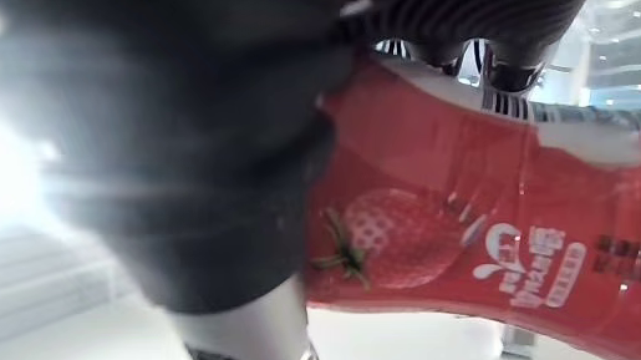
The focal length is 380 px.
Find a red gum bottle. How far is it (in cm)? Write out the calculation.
Position in the image: (576, 226)
Edge pixels: (504, 321), (544, 104)
Size in pixels = √((544 - 504)² + (321 - 104)²) = 221 px
Real size ≈ 4.9 cm
Depth = focal length × real size / size in pixels = 380 × 4.9 / 221 = 8.4 cm
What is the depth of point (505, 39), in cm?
8.3
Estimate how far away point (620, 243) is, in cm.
7.6
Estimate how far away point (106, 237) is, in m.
0.06
